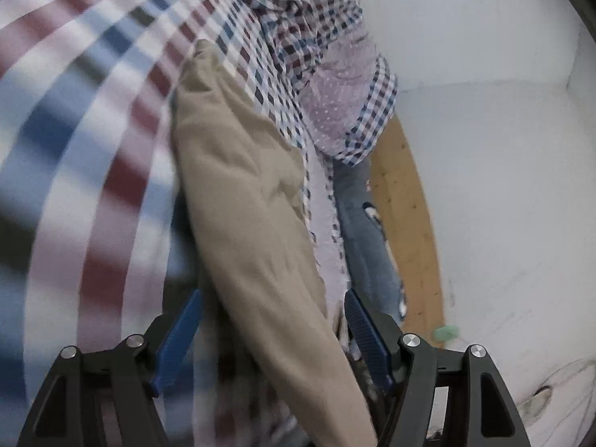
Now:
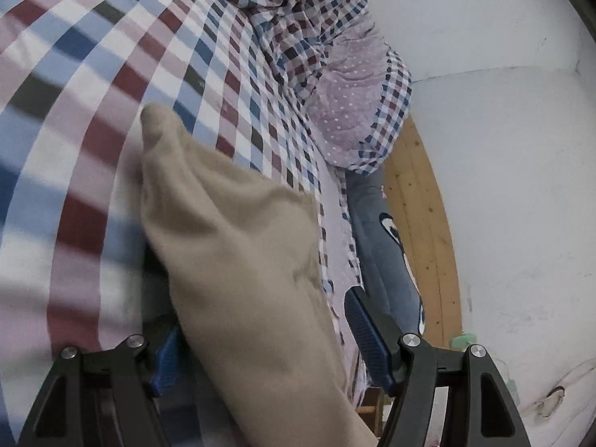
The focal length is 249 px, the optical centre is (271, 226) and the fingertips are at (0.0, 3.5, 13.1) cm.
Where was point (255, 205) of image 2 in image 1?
[255, 123]
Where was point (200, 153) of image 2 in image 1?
[225, 75]
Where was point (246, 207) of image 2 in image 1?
[249, 123]
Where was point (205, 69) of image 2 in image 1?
[227, 42]
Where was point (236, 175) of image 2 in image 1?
[245, 98]
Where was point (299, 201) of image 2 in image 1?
[288, 149]
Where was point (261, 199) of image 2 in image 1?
[259, 121]
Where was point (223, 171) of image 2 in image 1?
[238, 93]
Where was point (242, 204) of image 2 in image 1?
[247, 119]
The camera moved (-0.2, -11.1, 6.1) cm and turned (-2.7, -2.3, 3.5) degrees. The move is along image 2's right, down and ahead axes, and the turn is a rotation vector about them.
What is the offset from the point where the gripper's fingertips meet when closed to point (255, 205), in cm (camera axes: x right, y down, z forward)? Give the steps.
In image 1: (255, 123)
Lens distortion: too large to triangulate
Estimated depth ≈ 19.6 cm
Right of the camera = (x - centre x) · depth / focal length = (255 - 271) · 19.6 / 249 = -1.3 cm
Down from the camera = (y - centre y) · depth / focal length = (205 - 226) · 19.6 / 249 = -1.7 cm
From the fingertips = (right, down, depth) - fingertips = (-1.3, -1.7, 19.6) - (0.0, 3.5, 13.1) = (-1.3, -5.2, 6.5) cm
Between the fingers? no
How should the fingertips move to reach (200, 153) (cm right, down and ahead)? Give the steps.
In image 1: (225, 75)
Lens distortion: too large to triangulate
Estimated depth ≈ 14.7 cm
Right of the camera ≈ -4.4 cm
Down from the camera ≈ -4.6 cm
From the fingertips = (right, down, depth) - fingertips = (-4.4, -4.6, 14.7) - (0.0, 3.5, 13.1) = (-4.4, -8.1, 1.6) cm
Between the fingers? no
